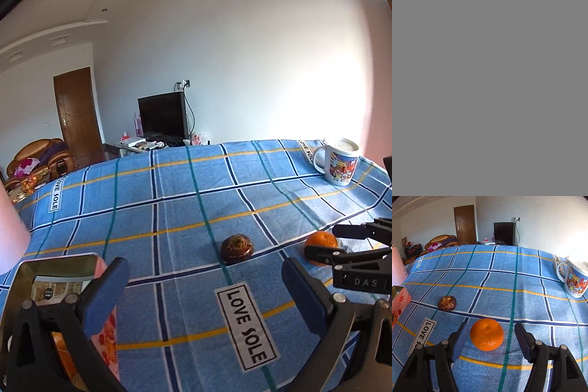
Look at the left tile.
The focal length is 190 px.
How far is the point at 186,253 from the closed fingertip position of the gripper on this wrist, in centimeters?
10.4

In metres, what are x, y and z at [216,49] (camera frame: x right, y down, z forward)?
(0.138, -1.156, 1.106)

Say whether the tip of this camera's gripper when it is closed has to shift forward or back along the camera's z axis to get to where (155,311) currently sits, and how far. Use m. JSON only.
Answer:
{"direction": "forward", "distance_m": 0.031}

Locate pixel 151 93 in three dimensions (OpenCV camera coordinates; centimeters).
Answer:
(-53.6, -121.8, 190.6)

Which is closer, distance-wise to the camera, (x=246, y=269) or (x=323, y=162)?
(x=246, y=269)

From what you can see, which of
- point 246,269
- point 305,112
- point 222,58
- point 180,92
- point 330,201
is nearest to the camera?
point 246,269

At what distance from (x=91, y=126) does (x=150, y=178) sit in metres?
4.236

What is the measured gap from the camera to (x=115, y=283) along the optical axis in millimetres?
85

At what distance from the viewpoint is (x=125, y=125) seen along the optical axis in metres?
2.736

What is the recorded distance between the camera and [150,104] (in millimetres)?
1704

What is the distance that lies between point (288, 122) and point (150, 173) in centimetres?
105.6

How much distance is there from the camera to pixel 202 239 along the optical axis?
24.4 cm

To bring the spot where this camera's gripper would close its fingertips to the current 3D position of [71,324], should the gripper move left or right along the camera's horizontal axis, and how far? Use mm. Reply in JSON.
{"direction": "left", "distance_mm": 55}

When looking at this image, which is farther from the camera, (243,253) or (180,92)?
(180,92)

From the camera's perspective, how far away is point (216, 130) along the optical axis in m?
1.498

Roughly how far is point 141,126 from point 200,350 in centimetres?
236.3

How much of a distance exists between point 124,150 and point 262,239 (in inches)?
88.70

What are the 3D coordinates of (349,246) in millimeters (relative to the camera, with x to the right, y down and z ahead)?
(218, 69, 188)

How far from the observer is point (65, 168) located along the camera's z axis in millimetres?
2455

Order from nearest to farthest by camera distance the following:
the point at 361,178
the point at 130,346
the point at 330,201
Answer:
the point at 130,346
the point at 330,201
the point at 361,178

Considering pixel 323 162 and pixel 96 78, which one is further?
pixel 96 78

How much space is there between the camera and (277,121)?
1078 millimetres

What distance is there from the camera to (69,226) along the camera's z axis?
11.27 inches

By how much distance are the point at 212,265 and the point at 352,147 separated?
40.8cm

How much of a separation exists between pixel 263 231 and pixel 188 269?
117 millimetres

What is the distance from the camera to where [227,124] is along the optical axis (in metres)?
1.390

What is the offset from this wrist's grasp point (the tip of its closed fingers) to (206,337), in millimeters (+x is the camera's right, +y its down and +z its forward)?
(2, 86, 3)
